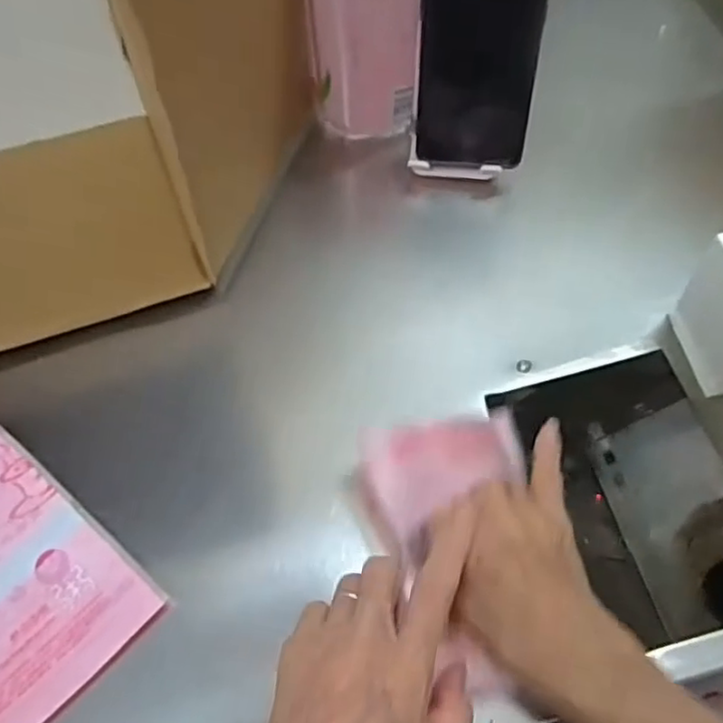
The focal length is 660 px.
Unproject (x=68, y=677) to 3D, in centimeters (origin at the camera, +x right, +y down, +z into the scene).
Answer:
(-15.4, 16.7, 32.9)

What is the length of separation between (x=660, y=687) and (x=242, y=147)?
39.3 cm

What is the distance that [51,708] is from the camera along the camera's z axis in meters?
0.318

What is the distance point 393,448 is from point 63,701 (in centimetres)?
21.6

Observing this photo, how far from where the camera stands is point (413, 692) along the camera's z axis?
0.885 feet

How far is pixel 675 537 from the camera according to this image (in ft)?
1.649

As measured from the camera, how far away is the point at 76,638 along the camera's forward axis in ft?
1.121

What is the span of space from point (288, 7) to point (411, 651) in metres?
0.397

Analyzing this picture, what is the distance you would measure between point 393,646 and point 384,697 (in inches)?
0.90

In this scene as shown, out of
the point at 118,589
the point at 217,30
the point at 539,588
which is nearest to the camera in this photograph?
the point at 539,588

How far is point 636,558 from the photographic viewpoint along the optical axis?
51.9 cm

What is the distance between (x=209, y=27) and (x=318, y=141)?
0.581 ft

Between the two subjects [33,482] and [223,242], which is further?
[223,242]

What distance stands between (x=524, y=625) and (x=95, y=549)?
0.240 metres

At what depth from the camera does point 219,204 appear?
43.8 cm

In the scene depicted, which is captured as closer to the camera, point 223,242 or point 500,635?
point 500,635

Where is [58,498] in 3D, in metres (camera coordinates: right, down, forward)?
(-0.178, 0.083, 0.384)

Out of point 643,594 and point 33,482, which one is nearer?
point 33,482

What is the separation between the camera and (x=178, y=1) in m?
0.349

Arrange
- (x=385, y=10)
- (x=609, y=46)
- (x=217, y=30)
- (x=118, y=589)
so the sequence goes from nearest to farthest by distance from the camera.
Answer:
(x=118, y=589)
(x=217, y=30)
(x=385, y=10)
(x=609, y=46)

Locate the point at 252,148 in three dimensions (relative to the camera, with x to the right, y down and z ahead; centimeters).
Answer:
(-7.1, -13.5, 46.0)

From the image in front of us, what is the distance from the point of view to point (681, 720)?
0.284 metres

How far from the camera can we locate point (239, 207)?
1.533ft
